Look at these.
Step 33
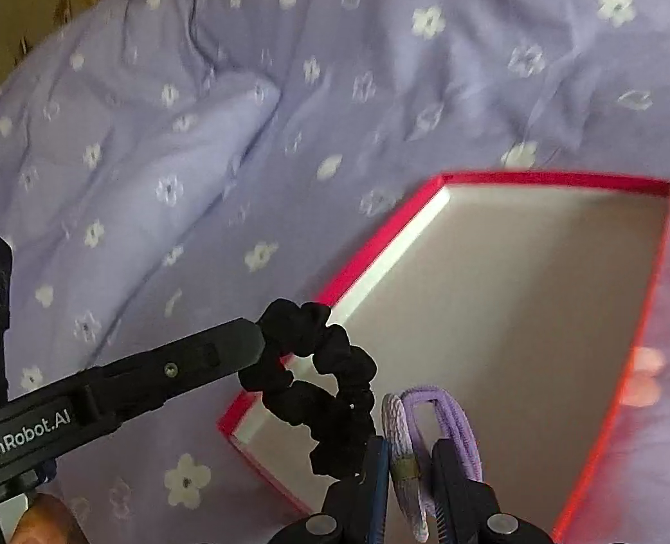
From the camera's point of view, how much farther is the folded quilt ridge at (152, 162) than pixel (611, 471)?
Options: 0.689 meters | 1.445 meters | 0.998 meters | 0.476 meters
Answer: 0.476 meters
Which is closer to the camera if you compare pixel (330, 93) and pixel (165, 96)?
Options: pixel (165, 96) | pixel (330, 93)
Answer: pixel (330, 93)
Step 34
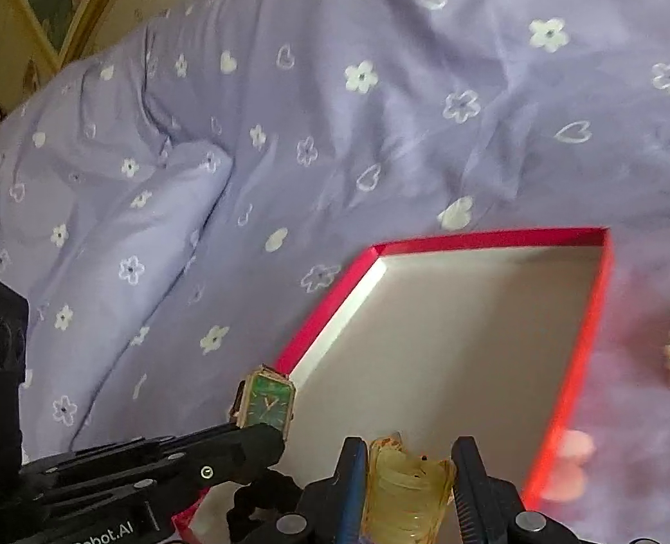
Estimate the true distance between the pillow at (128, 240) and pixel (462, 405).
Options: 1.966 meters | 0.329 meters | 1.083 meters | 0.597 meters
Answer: 0.597 meters
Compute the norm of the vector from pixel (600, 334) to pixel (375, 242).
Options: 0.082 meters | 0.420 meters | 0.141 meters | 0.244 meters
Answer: 0.244 meters
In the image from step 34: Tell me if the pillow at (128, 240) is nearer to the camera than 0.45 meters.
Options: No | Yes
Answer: No
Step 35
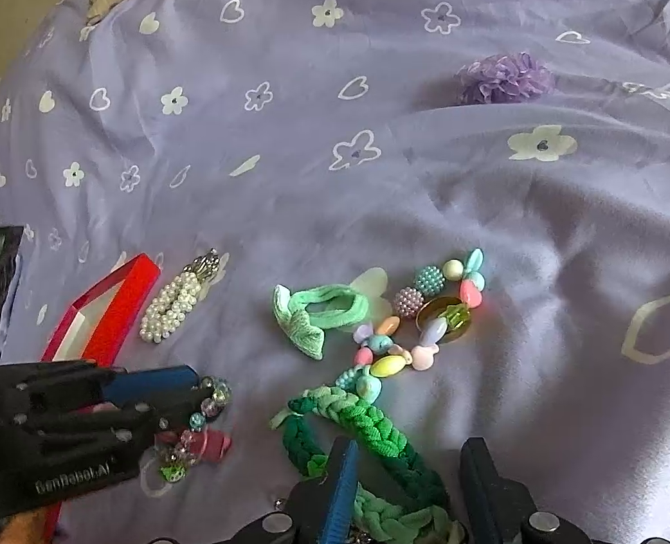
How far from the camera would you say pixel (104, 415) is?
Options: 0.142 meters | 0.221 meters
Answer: 0.142 meters
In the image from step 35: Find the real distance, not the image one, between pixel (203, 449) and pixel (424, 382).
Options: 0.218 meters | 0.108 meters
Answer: 0.108 meters
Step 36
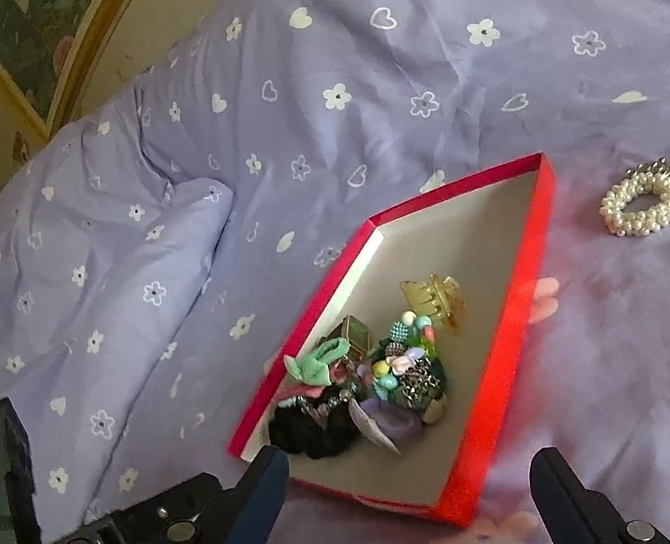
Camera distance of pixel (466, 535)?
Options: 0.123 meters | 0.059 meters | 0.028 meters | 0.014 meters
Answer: 0.123 meters
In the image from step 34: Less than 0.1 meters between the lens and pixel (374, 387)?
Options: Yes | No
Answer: No
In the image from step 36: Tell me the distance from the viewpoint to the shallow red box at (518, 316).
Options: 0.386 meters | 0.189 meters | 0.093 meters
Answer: 0.189 meters
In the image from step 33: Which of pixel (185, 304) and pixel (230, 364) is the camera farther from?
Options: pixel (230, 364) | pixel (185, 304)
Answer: pixel (185, 304)
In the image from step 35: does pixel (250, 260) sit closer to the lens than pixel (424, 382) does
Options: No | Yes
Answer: No
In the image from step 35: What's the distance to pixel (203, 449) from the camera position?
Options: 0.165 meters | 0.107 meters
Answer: 0.165 meters
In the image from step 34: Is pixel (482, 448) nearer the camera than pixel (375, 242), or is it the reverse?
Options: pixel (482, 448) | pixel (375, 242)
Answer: pixel (482, 448)
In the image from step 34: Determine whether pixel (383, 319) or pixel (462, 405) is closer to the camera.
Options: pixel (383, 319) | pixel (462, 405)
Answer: pixel (462, 405)
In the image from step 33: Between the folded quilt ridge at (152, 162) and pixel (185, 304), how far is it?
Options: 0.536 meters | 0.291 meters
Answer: 0.291 meters
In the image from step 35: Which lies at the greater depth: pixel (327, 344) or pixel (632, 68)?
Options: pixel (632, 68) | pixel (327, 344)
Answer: pixel (632, 68)
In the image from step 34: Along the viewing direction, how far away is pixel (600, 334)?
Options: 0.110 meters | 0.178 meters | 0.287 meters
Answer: 0.178 meters
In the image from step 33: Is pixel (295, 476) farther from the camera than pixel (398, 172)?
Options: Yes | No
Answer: No
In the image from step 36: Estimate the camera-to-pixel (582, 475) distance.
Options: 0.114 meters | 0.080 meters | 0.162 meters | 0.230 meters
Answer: 0.114 meters
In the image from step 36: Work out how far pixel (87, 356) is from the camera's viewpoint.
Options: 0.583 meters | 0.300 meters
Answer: 0.583 meters
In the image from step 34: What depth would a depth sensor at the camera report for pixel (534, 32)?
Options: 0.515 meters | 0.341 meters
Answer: 0.341 meters
